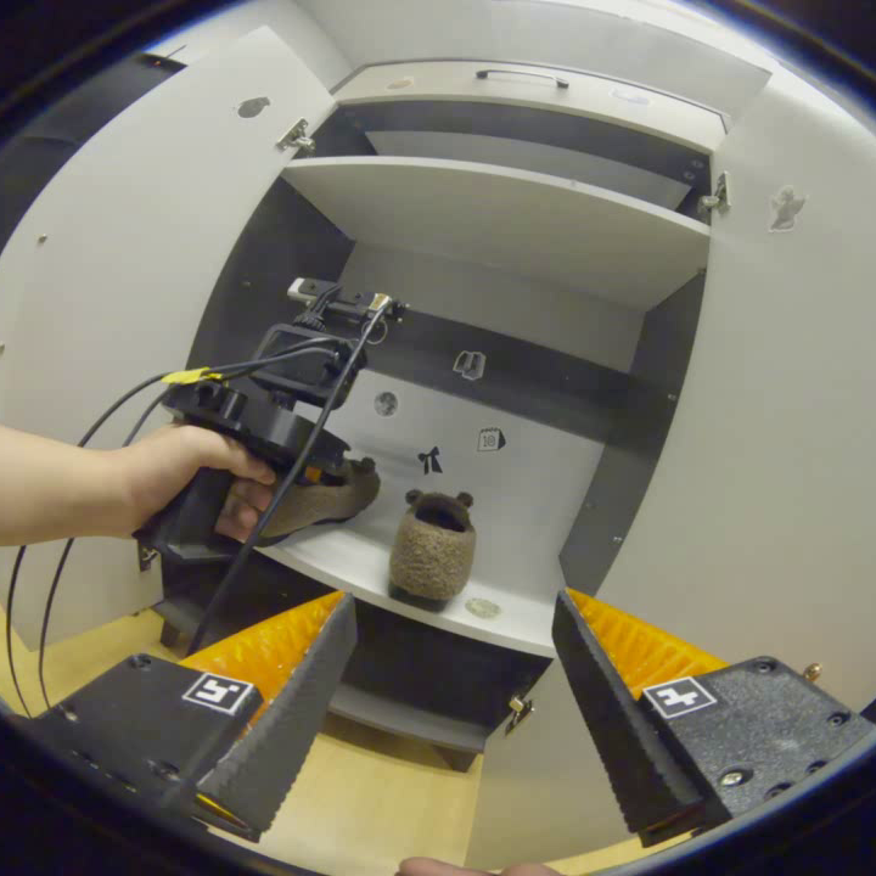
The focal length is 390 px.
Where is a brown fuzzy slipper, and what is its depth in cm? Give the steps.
Location: (433, 545)
Edges: (395, 538), (474, 550)
Size in pixels = sqrt((474 - 395)^2 + (550 - 538)^2) = 80 px
Actual size ≈ 6.7 cm
Distance = focal length * actual size / size in pixels = 390 * 6.7 / 80 = 32.7 cm
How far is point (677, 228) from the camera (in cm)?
25.2
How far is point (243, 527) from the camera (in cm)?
22.8
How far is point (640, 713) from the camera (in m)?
0.062
